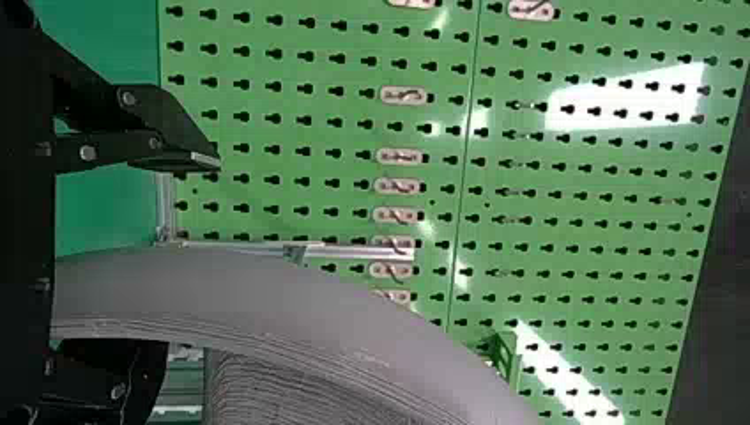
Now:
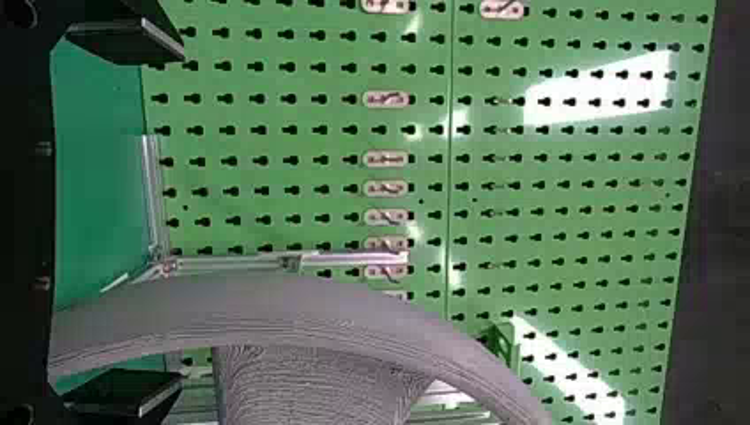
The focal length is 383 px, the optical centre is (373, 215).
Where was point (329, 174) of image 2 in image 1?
[341, 168]
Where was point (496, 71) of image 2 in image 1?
[519, 74]
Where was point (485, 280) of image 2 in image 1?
[491, 287]
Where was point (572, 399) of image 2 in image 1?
[571, 414]
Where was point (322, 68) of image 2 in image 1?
[342, 59]
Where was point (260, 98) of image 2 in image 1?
[277, 86]
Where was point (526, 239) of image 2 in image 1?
[537, 249]
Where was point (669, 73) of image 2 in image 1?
[703, 87]
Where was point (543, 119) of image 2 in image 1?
[565, 127]
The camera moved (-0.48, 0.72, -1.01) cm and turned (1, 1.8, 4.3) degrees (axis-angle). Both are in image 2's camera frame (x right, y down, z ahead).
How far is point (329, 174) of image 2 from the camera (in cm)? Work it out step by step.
In image 1: (341, 168)
Lens distortion: small
With the camera's turn undone = (341, 168) rotated by (-1, -1.8, -4.3) degrees = (326, 178)
Disparity in y = 178 − 174 = 4 px, too small to triangulate
Depth ≈ 65.5 cm
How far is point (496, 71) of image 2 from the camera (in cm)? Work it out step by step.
In image 1: (519, 74)
Lens distortion: small
With the camera's turn undone = (519, 74) rotated by (-1, -1.8, -4.3) degrees = (494, 73)
Disparity in x = 494 − 496 = -2 px, too small to triangulate
Depth ≈ 68.4 cm
